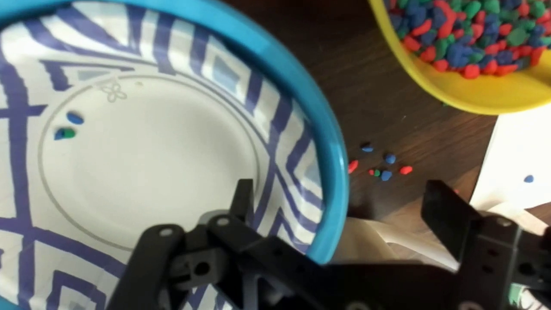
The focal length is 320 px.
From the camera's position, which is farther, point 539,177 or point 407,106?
point 539,177

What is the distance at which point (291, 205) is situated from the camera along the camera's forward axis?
0.14 meters

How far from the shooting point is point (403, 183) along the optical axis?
235 mm

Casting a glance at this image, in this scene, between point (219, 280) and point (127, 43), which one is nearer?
point (127, 43)

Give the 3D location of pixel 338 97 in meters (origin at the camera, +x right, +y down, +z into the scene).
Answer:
(0.036, -0.034, 0.186)

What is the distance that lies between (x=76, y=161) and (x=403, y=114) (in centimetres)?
18.7

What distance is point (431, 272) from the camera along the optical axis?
92 mm

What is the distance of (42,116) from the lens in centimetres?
12.9

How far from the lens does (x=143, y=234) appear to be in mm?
107

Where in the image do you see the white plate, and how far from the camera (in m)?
(151, 159), 0.158 m

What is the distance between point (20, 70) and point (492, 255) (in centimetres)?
15.1

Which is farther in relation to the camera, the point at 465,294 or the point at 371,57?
the point at 371,57

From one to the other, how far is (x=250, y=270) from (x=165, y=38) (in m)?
0.07

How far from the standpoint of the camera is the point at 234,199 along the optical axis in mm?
133

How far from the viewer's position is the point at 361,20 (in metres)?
0.17

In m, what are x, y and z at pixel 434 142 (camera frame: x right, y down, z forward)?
(0.112, -0.010, 0.225)

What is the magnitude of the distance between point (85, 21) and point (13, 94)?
45 millimetres

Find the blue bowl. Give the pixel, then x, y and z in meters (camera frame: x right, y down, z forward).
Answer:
[338,163], at (0.024, 0.003, 0.123)

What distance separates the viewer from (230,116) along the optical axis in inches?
5.86
